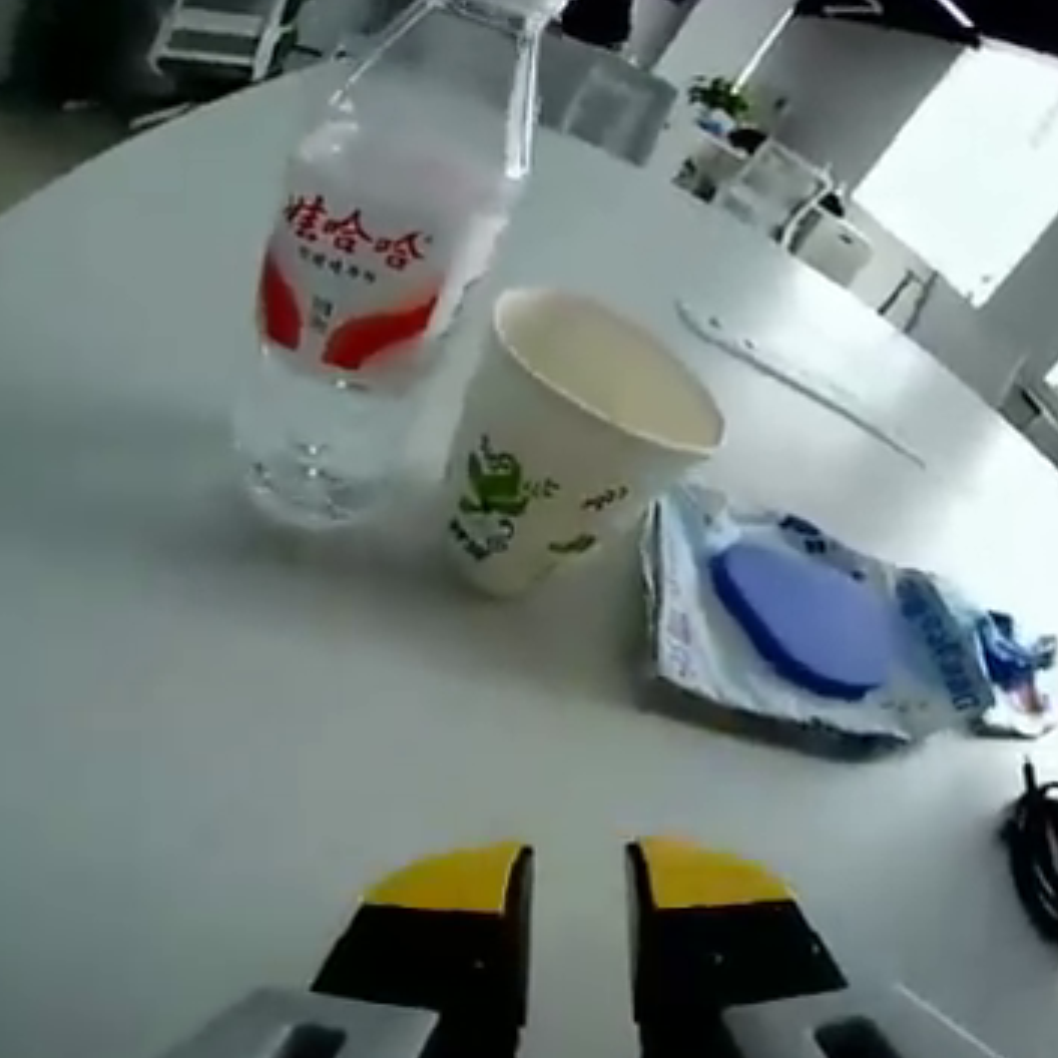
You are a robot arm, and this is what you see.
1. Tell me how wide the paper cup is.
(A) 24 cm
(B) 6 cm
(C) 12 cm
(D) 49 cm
B
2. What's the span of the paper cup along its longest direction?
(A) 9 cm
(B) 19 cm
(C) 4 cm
A
